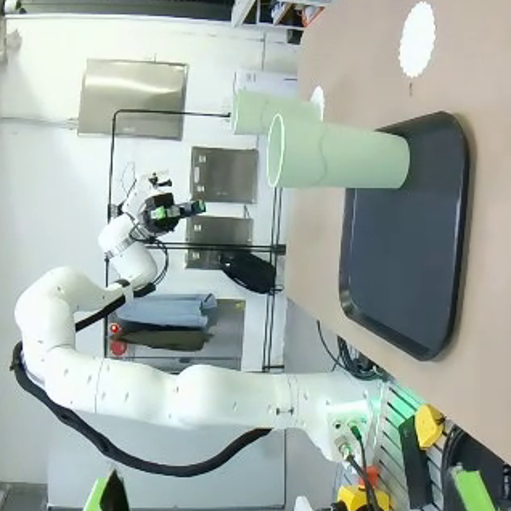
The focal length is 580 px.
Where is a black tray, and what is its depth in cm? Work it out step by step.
Pixel: (402, 254)
Edges: (394, 344), (413, 120)
Span in the image = √((413 − 394)² + (344 − 120)²) = 225 px
Real span ≈ 26.3 cm
Distance = focal length × real span / span in the image = 580 × 26.3 / 225 = 67.8 cm
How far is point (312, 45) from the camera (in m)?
1.074
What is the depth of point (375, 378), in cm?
109.7
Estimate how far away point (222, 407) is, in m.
1.047
